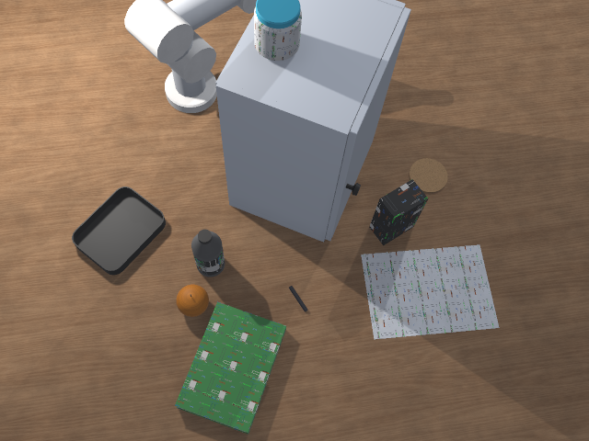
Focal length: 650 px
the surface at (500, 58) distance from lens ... 6 ft.
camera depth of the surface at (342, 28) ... 4 ft.
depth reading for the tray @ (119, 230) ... 5 ft.
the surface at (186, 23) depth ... 5 ft.
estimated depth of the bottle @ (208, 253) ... 5 ft.
